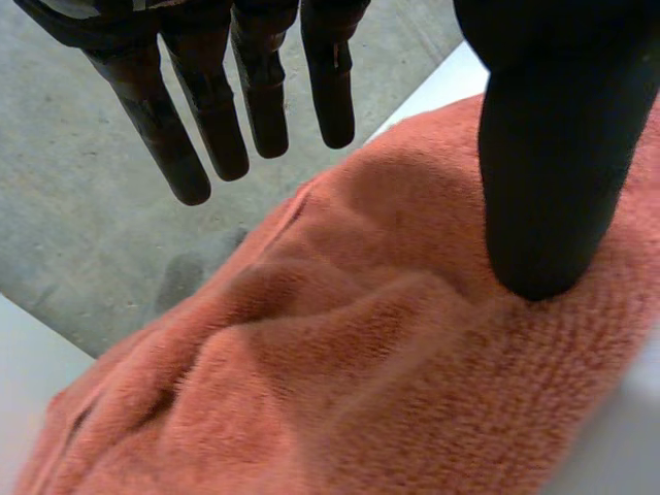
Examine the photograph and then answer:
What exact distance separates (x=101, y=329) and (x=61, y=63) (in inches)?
11.10

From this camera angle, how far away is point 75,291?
1.434 feet

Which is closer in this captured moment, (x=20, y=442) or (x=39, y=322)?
(x=20, y=442)

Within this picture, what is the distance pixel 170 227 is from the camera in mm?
460

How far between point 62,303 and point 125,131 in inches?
7.80

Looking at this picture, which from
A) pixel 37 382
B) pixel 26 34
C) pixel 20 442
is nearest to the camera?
pixel 20 442

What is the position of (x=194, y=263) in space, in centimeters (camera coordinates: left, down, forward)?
(14.2, 1.3, 41.9)

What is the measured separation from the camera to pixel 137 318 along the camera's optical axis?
18.12 inches

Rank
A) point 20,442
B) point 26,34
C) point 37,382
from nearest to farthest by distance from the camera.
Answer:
point 20,442 < point 37,382 < point 26,34

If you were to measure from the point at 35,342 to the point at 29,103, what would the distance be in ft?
0.778

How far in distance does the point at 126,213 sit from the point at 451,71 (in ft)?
1.304

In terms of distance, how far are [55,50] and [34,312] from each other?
0.272 metres

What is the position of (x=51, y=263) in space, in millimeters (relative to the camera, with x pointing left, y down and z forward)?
(297, 13, 426)

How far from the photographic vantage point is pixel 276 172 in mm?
492

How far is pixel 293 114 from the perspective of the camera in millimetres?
489

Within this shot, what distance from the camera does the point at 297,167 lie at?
0.499 meters

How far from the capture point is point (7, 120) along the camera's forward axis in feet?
1.307

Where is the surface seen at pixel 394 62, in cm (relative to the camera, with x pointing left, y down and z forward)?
(-8.2, -24.5, 52.4)

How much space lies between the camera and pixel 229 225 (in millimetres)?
481

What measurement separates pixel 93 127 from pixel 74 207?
0.087m

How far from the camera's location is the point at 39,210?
16.41 inches

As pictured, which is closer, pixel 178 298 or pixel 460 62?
pixel 178 298
